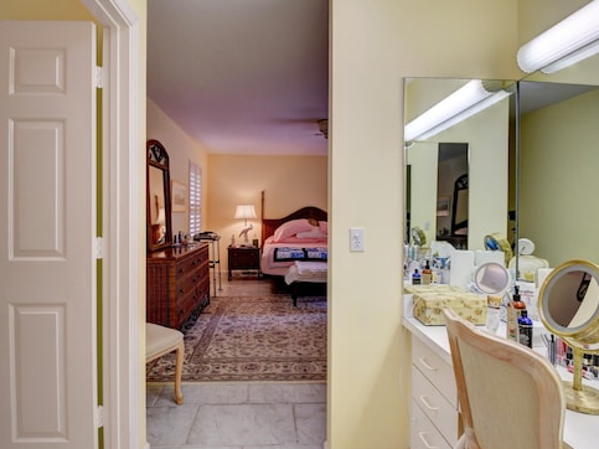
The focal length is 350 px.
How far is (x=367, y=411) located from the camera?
5.85ft

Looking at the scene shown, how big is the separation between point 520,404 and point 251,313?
372cm

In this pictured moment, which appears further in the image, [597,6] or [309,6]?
[309,6]

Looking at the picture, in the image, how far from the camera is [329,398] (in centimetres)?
179

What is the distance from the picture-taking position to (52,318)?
1.48 m

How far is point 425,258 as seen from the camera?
1.86m

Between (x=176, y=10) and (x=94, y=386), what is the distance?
202cm

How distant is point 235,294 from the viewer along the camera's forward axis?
17.3 ft

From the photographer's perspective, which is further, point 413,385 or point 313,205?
point 313,205

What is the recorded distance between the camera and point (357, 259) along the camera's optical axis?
1742mm

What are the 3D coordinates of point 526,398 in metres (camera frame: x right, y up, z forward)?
(0.52, -0.39, 0.82)

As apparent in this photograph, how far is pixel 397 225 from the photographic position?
1.75 m

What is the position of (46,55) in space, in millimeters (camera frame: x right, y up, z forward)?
(-1084, 726, 1450)

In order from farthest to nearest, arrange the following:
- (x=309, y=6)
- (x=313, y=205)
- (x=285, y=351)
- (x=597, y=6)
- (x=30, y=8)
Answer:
(x=313, y=205) > (x=285, y=351) > (x=309, y=6) > (x=30, y=8) > (x=597, y=6)

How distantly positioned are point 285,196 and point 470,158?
17.1 feet

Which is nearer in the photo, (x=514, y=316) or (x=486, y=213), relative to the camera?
(x=514, y=316)

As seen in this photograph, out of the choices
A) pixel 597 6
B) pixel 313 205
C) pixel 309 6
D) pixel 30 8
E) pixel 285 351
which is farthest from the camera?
pixel 313 205

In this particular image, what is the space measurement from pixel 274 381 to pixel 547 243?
1.99 meters

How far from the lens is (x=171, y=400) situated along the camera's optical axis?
241cm

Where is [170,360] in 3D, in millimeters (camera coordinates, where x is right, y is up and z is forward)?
(-1107, -1158, 3007)

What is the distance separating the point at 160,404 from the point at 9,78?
2059 millimetres

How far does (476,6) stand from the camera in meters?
1.75

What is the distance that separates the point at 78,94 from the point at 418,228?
1692 mm
